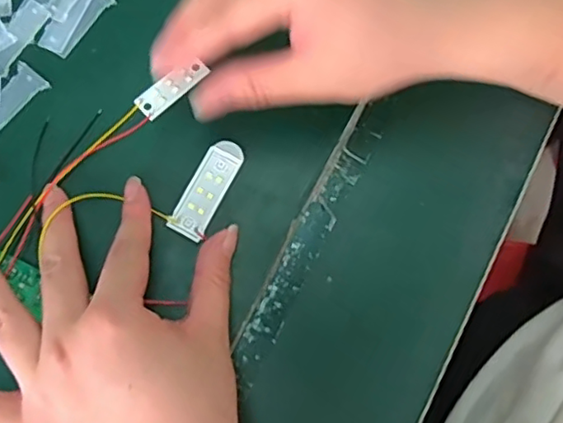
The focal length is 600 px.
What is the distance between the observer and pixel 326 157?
1.114 ft

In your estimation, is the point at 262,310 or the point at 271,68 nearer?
the point at 271,68

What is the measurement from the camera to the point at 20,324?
28.0 cm

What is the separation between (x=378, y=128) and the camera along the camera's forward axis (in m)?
0.344

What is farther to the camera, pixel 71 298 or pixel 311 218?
pixel 311 218

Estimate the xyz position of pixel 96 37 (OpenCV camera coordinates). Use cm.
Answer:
(-11.2, -10.4, 34.3)

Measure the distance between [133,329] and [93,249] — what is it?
66 mm

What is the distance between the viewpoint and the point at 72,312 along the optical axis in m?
0.276

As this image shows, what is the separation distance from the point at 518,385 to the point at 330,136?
0.193m

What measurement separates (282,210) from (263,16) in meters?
0.113

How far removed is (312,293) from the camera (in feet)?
1.070

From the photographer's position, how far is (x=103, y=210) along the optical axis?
322 mm

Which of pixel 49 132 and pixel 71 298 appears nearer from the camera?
pixel 71 298

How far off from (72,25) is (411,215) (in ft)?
0.735

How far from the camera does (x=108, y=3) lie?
34.6 centimetres

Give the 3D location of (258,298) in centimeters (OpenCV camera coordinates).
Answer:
(-1.3, 4.5, 32.3)

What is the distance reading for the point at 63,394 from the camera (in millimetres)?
264

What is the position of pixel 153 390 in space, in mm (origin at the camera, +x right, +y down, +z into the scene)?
(-54, 75, 258)

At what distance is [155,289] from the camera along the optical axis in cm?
31.5

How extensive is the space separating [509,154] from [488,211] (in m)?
0.034
